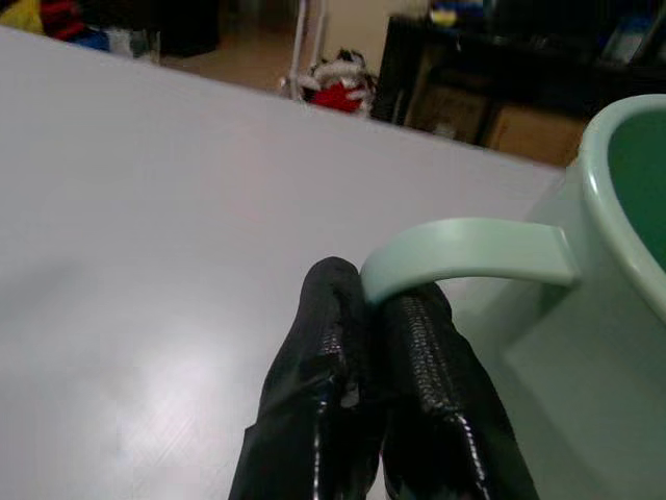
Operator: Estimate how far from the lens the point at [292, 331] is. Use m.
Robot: 0.071 meters
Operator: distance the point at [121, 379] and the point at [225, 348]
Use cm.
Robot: 4.6 centimeters
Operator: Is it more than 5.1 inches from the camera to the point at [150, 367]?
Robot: Yep
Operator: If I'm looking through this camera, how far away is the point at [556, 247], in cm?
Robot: 7.5 centimeters
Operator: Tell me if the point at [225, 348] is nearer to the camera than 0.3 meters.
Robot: Yep
